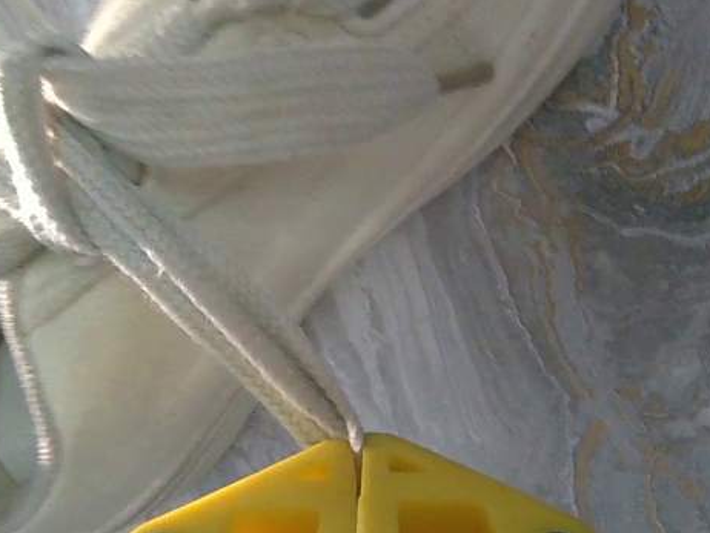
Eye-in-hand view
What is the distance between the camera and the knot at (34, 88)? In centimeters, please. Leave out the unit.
8.3
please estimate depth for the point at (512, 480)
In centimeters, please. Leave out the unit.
16.6
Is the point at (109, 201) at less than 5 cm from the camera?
no
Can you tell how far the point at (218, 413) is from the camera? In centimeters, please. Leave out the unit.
14.6
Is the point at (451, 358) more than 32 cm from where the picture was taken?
no
